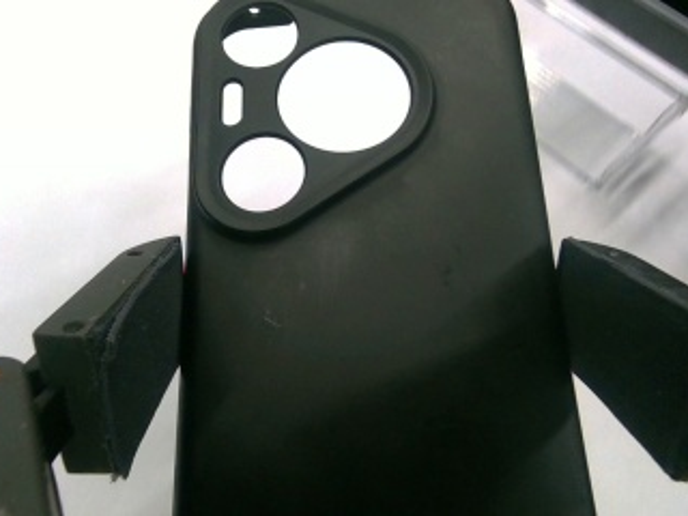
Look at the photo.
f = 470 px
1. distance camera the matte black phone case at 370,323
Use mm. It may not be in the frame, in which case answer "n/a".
92
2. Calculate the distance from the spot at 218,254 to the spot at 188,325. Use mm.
16
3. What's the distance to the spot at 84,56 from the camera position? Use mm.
256
